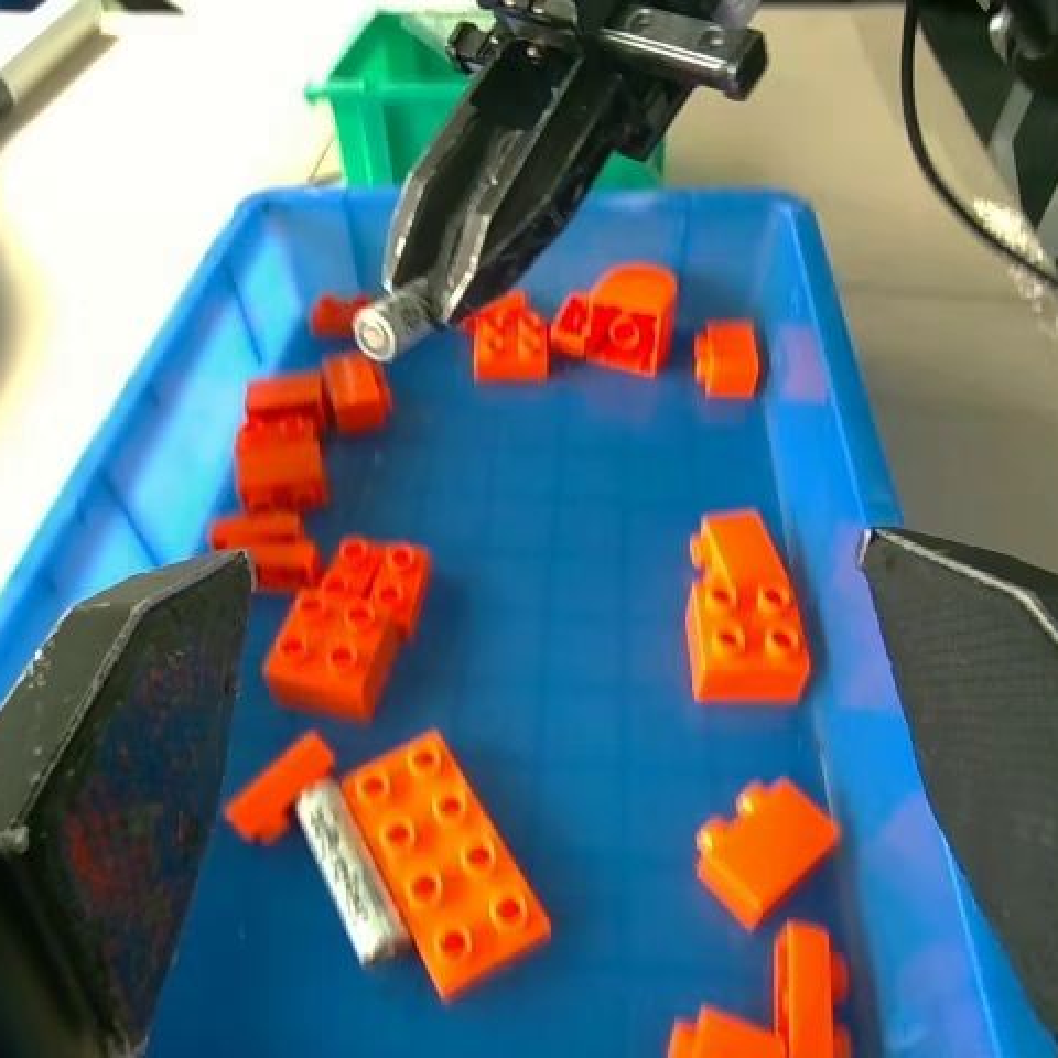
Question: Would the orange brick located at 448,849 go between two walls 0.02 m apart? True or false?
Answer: False.

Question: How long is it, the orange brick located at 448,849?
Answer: That's around 0.062 m.

